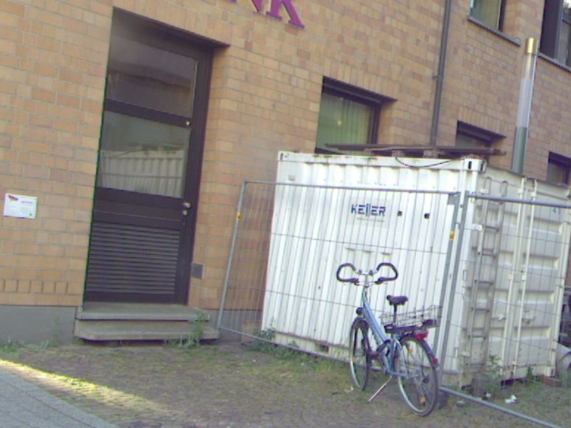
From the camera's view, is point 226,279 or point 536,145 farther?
point 536,145

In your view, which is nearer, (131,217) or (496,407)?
(496,407)

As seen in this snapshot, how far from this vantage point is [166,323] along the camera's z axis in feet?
31.8

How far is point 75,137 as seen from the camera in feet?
29.2

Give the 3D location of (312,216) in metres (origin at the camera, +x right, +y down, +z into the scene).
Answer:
(0.34, 0.03, 9.45)

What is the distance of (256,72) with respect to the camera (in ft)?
33.8

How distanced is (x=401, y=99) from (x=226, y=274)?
3928 millimetres

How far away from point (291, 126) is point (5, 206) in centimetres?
370

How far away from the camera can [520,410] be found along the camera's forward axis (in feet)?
24.0

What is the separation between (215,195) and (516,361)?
13.7ft

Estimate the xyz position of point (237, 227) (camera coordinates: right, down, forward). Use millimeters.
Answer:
(-559, 173, 10050)

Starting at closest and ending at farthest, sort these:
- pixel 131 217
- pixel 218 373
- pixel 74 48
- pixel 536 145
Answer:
pixel 218 373, pixel 74 48, pixel 131 217, pixel 536 145

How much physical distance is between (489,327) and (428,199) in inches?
58.3

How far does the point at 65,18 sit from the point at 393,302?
14.9 feet

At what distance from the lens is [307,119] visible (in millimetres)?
10845

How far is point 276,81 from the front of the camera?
10.5 meters

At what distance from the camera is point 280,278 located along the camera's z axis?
981 cm

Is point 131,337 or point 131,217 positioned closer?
point 131,337

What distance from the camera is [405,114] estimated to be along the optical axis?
1199cm

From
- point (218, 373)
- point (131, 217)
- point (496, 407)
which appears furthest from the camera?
point (131, 217)

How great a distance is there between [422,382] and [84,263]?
4154mm

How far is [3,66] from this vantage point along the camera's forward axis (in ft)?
27.8

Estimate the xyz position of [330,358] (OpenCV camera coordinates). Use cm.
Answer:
(48, 148, 831)
